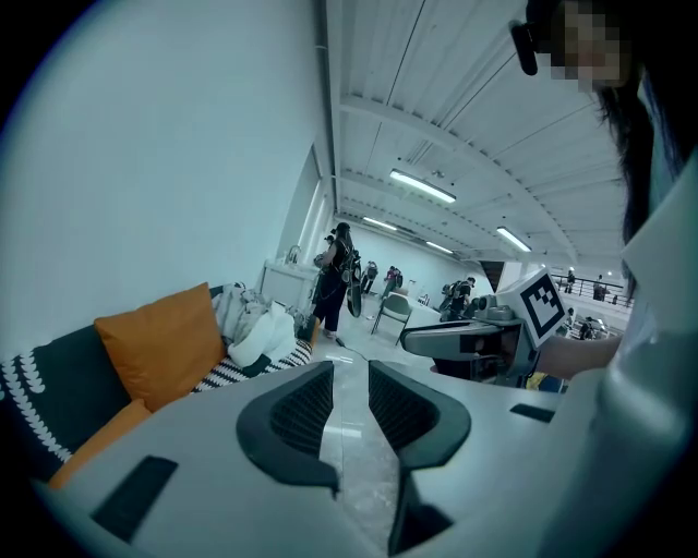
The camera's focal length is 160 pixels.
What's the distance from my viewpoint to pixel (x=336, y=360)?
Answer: 64.9in, roughly.
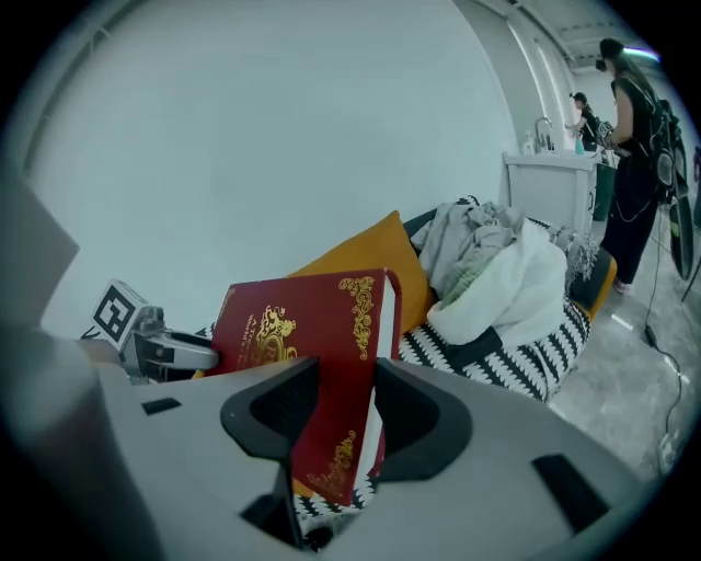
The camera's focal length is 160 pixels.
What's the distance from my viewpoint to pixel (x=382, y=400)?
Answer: 3.5in, roughly.
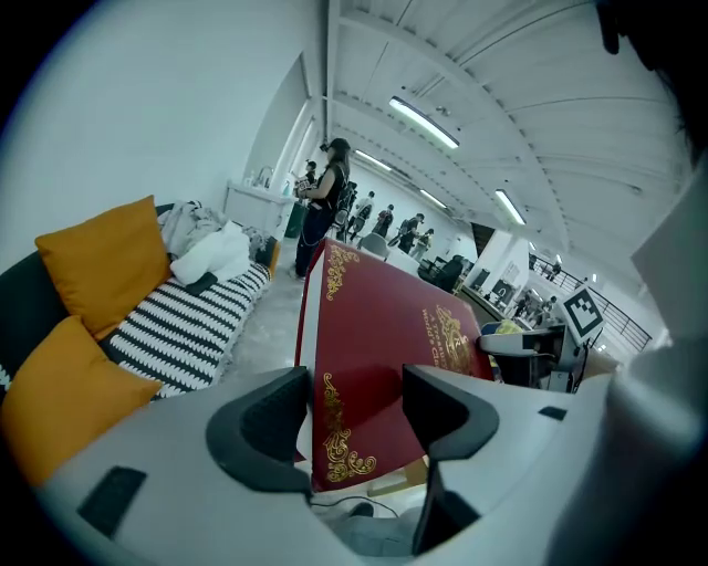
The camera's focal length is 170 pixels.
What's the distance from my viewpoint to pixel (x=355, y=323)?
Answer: 4.0in, roughly.
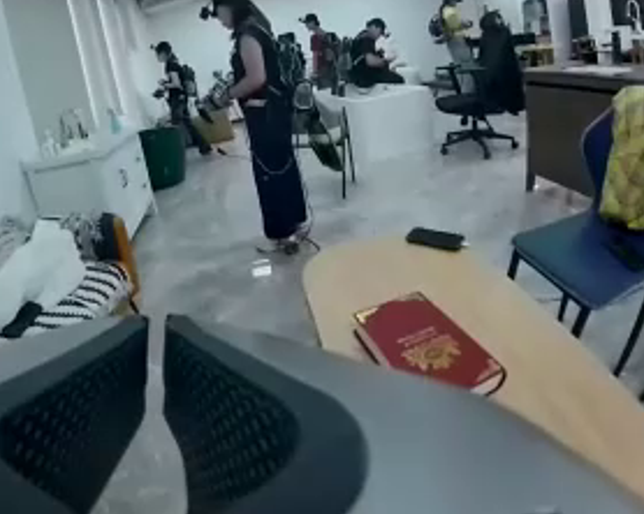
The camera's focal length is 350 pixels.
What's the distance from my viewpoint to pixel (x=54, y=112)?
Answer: 76.9in, roughly.
